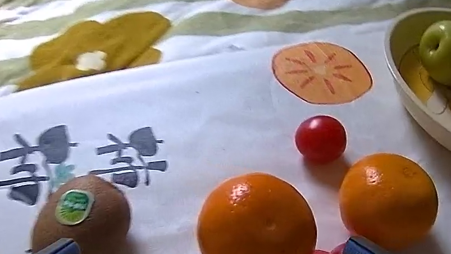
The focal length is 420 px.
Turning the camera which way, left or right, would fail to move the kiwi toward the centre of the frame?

right

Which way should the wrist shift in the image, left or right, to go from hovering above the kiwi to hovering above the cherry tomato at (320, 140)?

right

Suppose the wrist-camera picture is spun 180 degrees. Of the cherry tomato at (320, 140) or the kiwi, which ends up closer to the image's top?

the kiwi

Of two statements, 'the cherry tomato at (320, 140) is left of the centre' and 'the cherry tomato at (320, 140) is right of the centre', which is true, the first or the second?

the second

